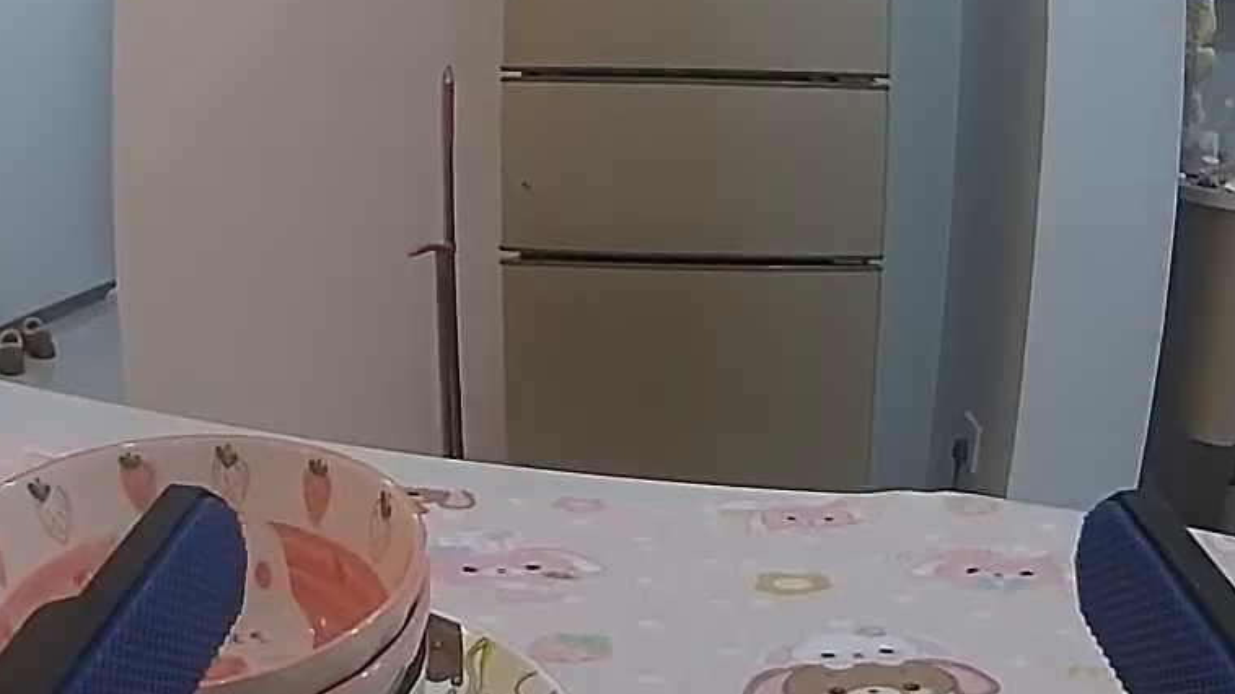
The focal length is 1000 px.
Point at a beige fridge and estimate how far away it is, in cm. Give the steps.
Pixel: (696, 18)
Endpoints: (508, 3), (887, 14)
Size in pixels = √((887 - 508)² + (14 - 3)²) = 379 px
Actual size ≈ 51.1 cm
Depth = focal length · actual size / size in pixels = 1000 · 51.1 / 379 = 134.8 cm
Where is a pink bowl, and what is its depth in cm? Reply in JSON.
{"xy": [334, 533], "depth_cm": 25.3}
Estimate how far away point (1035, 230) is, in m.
1.43
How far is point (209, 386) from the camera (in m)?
1.88
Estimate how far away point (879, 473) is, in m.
1.90
